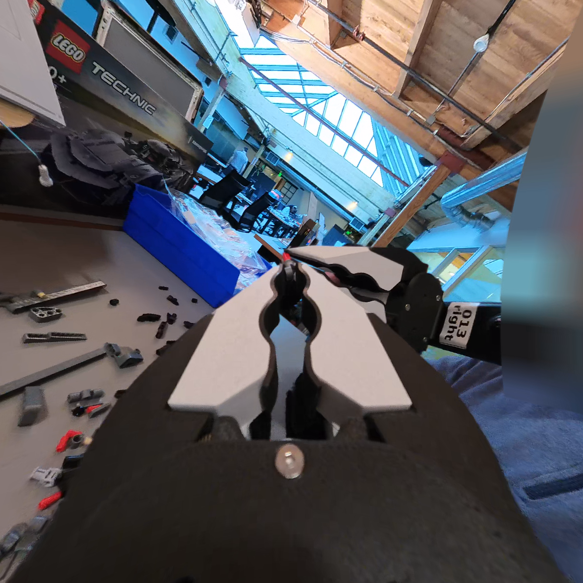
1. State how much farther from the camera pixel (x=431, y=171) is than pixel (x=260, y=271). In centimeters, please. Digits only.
346.5
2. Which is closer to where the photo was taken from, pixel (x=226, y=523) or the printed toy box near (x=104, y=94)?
pixel (x=226, y=523)
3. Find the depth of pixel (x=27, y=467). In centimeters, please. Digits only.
16.9
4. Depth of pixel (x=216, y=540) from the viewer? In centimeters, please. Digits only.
4.0
